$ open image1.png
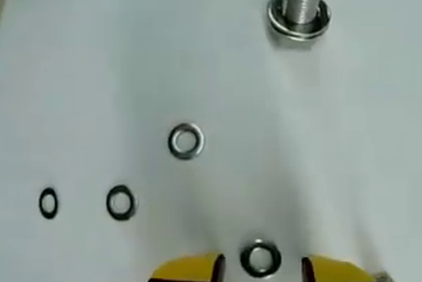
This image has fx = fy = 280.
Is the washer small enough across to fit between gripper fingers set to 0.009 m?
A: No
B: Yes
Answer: A: No
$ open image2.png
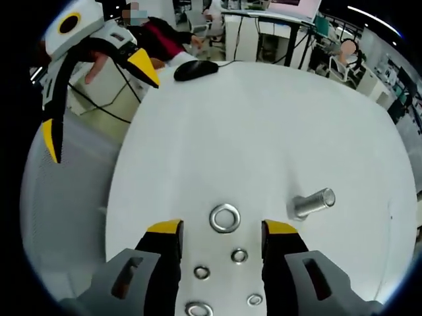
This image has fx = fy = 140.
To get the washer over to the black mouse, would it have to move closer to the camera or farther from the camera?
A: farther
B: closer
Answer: A: farther
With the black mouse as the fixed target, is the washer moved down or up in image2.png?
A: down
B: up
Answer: B: up
